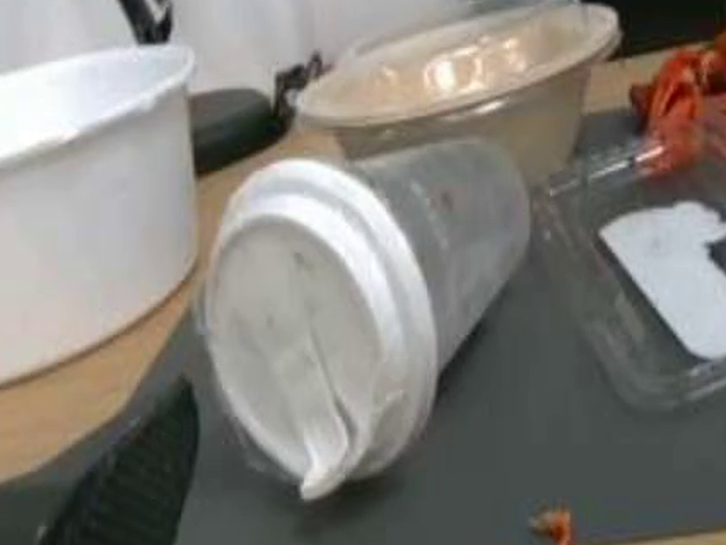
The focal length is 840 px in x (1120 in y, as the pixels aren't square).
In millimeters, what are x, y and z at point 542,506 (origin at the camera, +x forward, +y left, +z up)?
(267, -59, -58)

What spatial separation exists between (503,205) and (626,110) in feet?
0.872

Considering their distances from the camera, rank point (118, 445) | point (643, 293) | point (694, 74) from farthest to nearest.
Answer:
1. point (694, 74)
2. point (643, 293)
3. point (118, 445)

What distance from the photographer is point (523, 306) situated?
383 mm

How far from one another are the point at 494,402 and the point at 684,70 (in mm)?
294

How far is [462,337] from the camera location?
0.334 m

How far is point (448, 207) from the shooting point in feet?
1.052

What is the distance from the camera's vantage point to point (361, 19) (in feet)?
2.663

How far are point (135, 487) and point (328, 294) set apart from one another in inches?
6.20

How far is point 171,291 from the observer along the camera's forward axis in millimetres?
500

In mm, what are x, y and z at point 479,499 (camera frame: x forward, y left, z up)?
(279, -40, -58)

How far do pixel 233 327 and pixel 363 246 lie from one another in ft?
0.196

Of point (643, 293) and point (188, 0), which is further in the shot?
point (188, 0)

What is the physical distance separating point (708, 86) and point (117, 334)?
0.381 meters

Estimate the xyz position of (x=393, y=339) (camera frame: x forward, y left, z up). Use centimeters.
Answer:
(25.8, -1.0, -1.6)

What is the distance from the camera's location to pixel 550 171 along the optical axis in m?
0.506

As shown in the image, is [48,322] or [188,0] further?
[188,0]

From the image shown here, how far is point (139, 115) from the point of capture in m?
0.442

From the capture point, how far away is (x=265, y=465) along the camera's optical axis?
0.300 metres

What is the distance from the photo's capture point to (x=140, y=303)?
1.564 ft

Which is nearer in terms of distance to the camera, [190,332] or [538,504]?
[538,504]

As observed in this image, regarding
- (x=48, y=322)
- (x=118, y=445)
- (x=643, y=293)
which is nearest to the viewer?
(x=118, y=445)

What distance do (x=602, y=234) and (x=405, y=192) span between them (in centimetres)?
15.7
